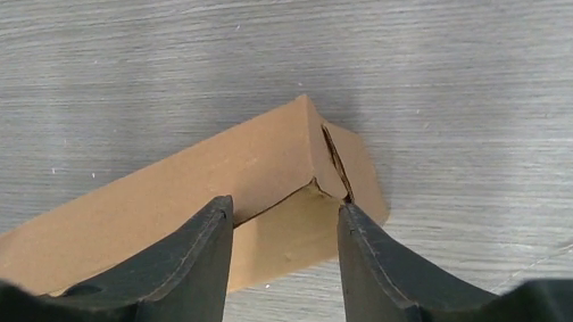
Input: Along the approach direction, how far is the cardboard box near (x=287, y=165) past the fingertips? No need to be exact.
Output: 2 cm forward.
